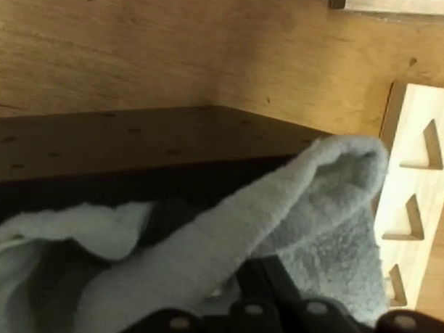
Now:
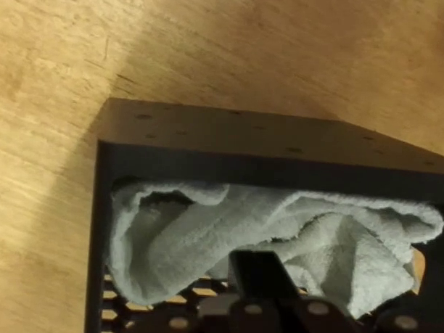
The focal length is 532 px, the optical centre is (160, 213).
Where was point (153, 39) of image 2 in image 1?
[27, 59]
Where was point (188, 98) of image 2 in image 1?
[80, 111]
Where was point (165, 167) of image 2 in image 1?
moved
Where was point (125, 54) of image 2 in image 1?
[1, 81]
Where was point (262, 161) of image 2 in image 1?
moved
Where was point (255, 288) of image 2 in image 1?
on the gripper
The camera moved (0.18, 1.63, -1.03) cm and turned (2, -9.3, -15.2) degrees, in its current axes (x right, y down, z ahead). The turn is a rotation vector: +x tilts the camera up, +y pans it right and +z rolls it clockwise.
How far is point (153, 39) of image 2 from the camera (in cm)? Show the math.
Same point in image 1: (27, 59)
Lens distortion: small
Corrected for the turn = (27, 59) rotated by (-2, 9.3, 15.2) degrees = (157, 64)
Parallax in y = 64 - 39 = 25 px
Pixels from centre = 64 - 213 = -149 px
Depth = (focal length * move down - pixels from centre * move ahead) / parallax = (532 * 1.63 - (-149) * (-1.03)) / 25 = (867.16 - 153.47) / 25 = 713.69 / 25 = 28.5 cm
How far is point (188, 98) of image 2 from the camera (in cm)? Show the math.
Same point in image 1: (80, 111)
Lens distortion: small
Corrected for the turn = (80, 111) rotated by (-2, 9.3, 15.2) degrees = (193, 125)
Parallax in y = 125 - 98 = 27 px
Pixels from centre = 125 - 213 = -88 px
Depth = (focal length * move down - pixels from centre * move ahead) / parallax = (532 * 1.63 - (-88) * (-1.03)) / 27 = (867.16 - 90.64) / 27 = 776.52 / 27 = 28.8 cm
